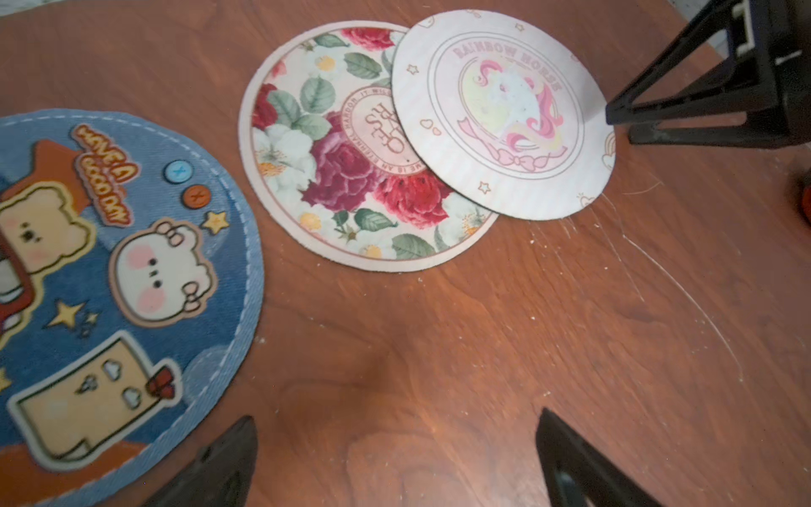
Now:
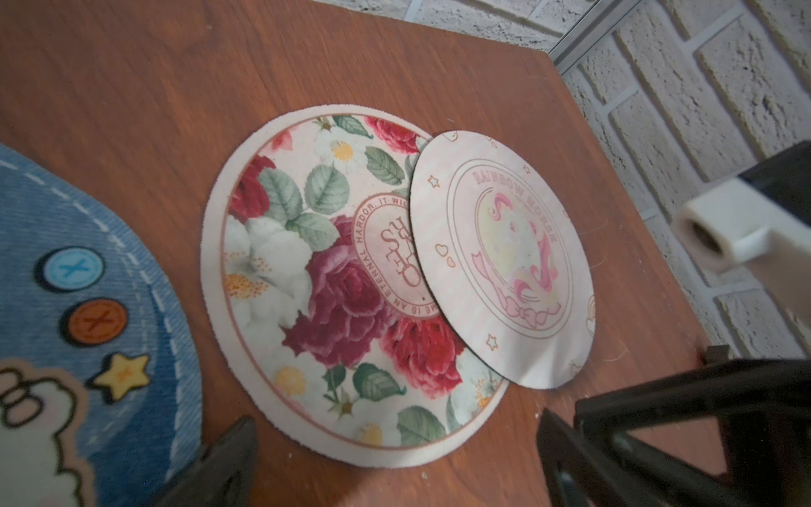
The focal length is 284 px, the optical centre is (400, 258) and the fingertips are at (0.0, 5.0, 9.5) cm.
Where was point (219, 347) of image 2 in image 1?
[263, 205]
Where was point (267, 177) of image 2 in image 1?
[272, 97]
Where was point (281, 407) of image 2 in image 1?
[307, 236]
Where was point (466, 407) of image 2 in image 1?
[453, 234]
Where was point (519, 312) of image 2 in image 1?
[513, 160]
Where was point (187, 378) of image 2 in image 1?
[248, 222]
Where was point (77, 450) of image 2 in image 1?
[203, 255]
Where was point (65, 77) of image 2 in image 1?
[148, 70]
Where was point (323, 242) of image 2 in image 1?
[320, 133]
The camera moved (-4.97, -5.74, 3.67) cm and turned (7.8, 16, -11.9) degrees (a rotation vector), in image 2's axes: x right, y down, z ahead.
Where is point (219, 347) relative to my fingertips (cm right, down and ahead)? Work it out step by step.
In image 1: (263, 205)
Lens distortion: small
Without the rotation = (263, 205) rotated by (-7.8, -16, 11.9) degrees = (166, 197)
Disparity in y = 197 - 347 = -150 px
Pixels from centre = 197 - 258 = -61 px
Depth = (focal length × move down - pixels from centre × move ahead) / disparity = (284 × (-5.74) - (-61) × 3.67) / (-150) = (-1630.16 - (-223.87)) / (-150) = -1406.29 / (-150) = 9.4 cm
Right of the camera ≈ -6.0 cm
Down from the camera ≈ 2.7 cm
Offset = (right, down, depth) - fingertips = (-6.0, 2.7, 9.4) - (0.0, 5.0, 9.5) = (-6.0, -2.3, -0.1) cm
Between the fingers? no
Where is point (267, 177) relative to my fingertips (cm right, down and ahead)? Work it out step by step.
In image 1: (272, 97)
Lens distortion: small, but non-square pixels can throw off triangulation
Estimated depth ≈ 13.1 cm
Right of the camera ≈ -6.1 cm
Down from the camera ≈ -3.5 cm
Offset = (right, down, depth) - fingertips = (-6.1, -3.5, 13.1) - (0.0, 5.0, 9.5) = (-6.1, -8.5, 3.6) cm
Between the fingers? no
